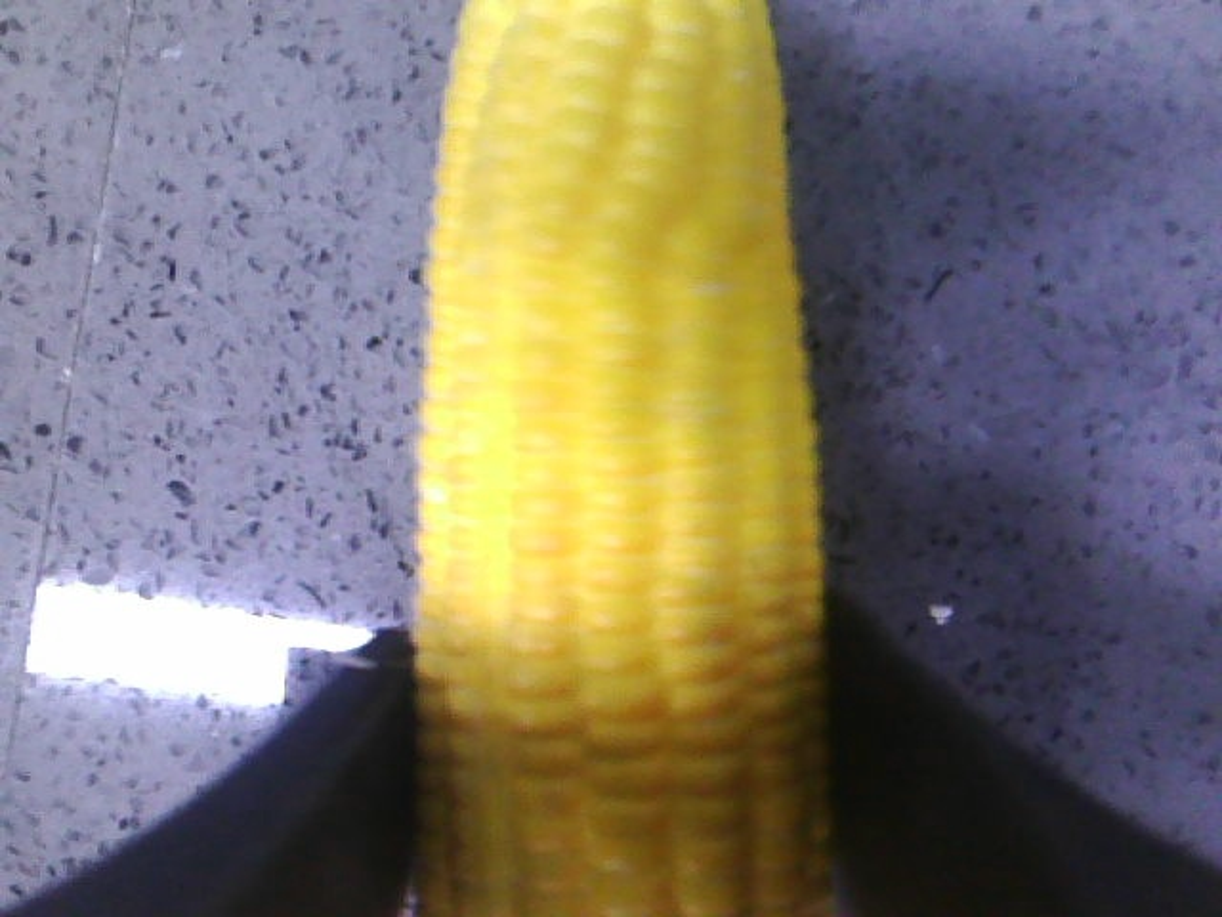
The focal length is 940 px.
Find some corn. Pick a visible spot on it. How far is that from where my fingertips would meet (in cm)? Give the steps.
Where the fingertips would meet: pixel (629, 694), depth ≈ 11.7 cm
Corn: pixel (621, 568), depth ≈ 8.8 cm
Forward = object depth − fingertip depth = 8.8 − 11.7 = -2.9 cm
Right of the fingertips ≈ -0.1 cm
Down from the fingertips ≈ -2.0 cm
Distance = √(forward² + right² + down²) = √((-2.9)² + (-0.1)² + (-2.0)²) = 3.5 cm
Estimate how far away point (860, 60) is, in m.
0.144
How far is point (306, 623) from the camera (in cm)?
14.0
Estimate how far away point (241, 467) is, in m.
0.141
